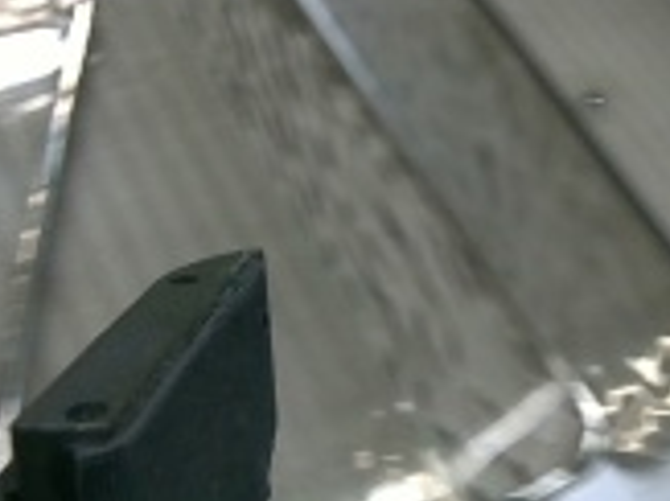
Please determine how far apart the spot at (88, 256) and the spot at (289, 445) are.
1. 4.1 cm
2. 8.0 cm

2.

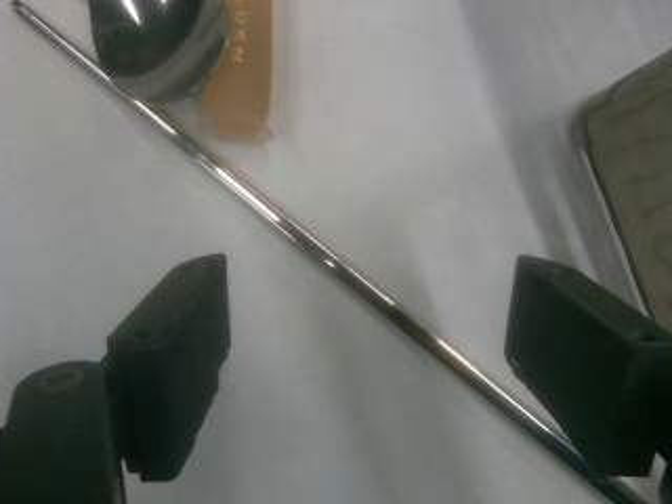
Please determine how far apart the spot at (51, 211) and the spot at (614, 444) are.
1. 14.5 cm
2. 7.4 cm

1.

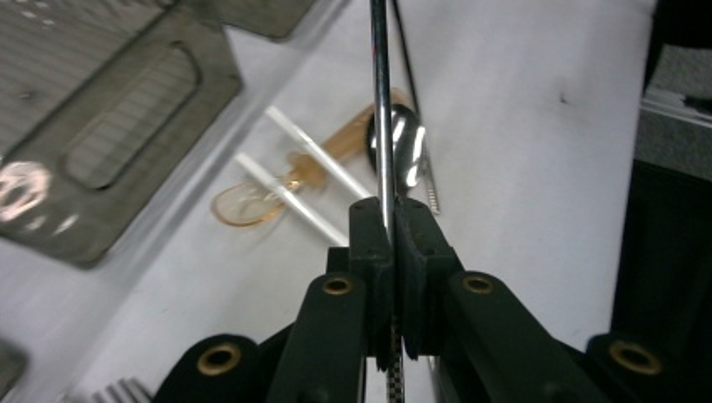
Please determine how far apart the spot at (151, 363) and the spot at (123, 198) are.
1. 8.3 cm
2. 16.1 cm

1.

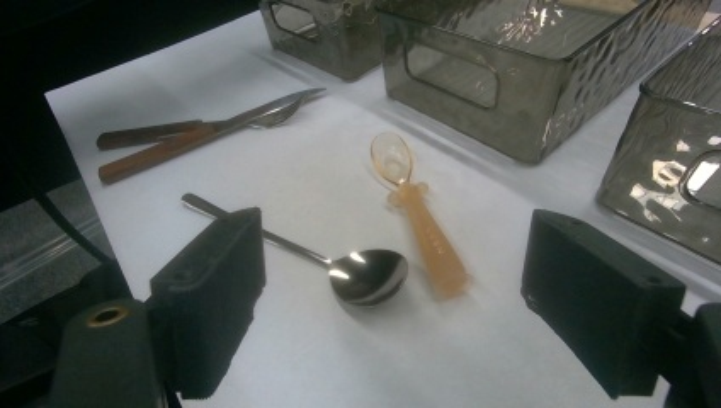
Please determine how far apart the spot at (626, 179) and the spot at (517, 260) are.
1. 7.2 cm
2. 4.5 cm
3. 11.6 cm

1.

